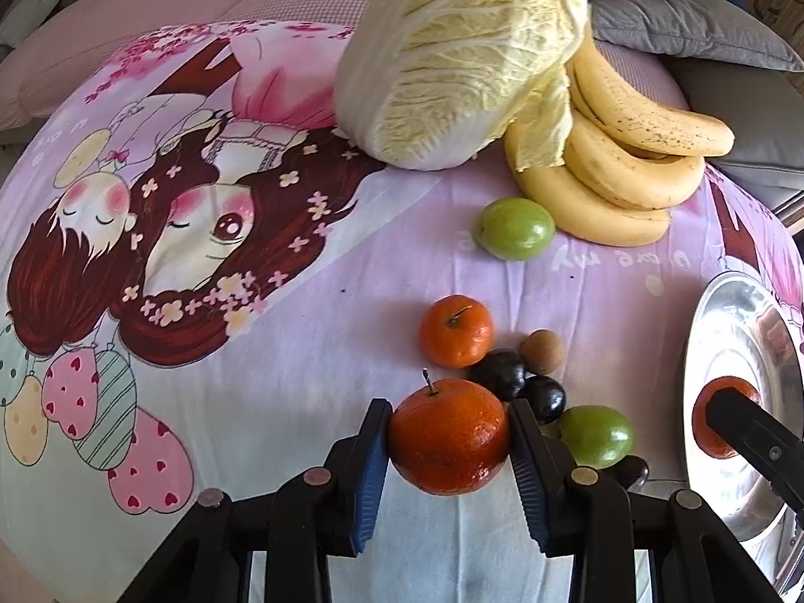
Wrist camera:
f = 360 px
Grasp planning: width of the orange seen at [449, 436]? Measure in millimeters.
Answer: 37
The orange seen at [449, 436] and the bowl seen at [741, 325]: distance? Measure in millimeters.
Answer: 326
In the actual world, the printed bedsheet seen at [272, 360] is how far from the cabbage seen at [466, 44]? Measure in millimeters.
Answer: 178
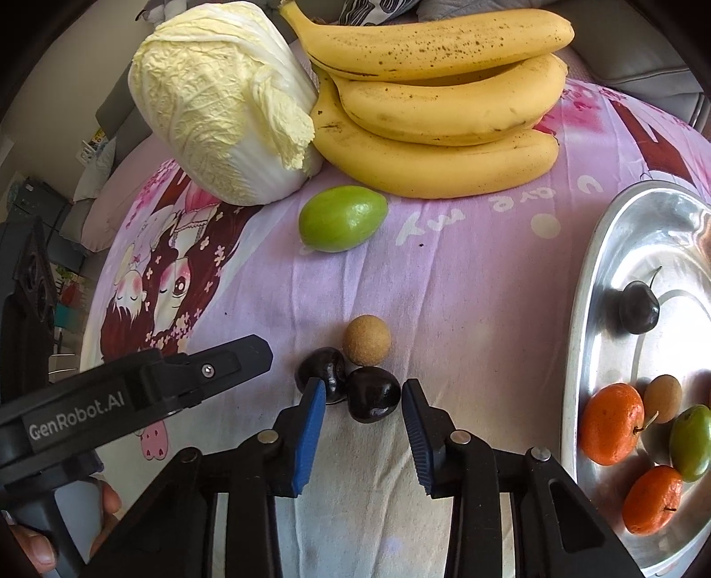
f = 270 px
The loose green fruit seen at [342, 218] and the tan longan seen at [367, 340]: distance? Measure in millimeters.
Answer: 68
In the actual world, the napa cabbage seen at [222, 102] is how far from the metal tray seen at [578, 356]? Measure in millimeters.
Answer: 199
